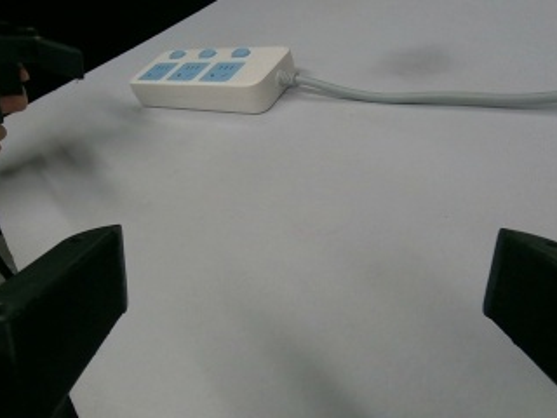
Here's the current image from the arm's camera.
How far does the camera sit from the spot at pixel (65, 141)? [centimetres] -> Estimated at 38.9 centimetres.
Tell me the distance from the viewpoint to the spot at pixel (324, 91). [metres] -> About 0.324 metres.
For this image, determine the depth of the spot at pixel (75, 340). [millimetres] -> The spot at pixel (75, 340) sits about 73 millimetres away.
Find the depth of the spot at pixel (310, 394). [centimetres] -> Depth: 16.2 centimetres.
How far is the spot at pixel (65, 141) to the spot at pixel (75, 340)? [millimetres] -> Best guess: 379 millimetres.
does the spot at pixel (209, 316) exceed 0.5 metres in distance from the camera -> No
